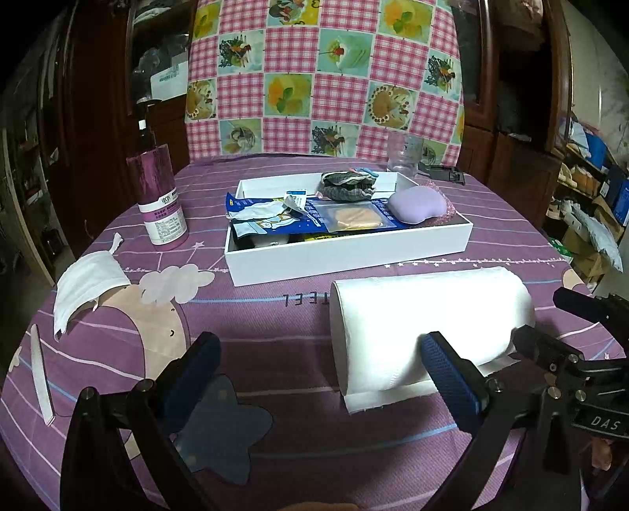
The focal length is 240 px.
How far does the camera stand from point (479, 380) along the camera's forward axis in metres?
0.06

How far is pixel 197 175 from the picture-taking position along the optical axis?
0.52 m

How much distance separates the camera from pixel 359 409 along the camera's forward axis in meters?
0.12

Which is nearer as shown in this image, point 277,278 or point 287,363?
point 287,363

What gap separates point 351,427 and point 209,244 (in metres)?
0.25

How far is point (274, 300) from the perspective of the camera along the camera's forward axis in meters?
0.20

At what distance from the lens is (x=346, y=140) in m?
0.56

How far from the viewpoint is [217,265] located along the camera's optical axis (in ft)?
0.79

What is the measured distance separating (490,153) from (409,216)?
0.58 metres

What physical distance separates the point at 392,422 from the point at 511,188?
2.714 ft

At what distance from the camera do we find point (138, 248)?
27.1 centimetres

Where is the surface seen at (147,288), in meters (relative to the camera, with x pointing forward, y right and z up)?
(0.210, -0.185, -0.027)

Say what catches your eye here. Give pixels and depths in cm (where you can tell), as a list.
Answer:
- white paper towel roll [425, 318]: 11.6 cm
- white face mask [87, 283]
- white strip [41, 377]
- packet [354, 218]: 24.7 cm
- purple pump bottle [159, 201]: 23.1 cm
- clear glass [405, 157]

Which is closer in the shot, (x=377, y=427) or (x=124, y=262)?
(x=377, y=427)

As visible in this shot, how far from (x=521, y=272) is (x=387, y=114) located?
466 mm

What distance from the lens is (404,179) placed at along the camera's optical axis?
1.204ft

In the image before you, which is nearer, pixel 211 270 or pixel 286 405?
pixel 286 405

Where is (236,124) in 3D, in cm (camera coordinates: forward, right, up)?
(53.0, -21.8, 36.5)
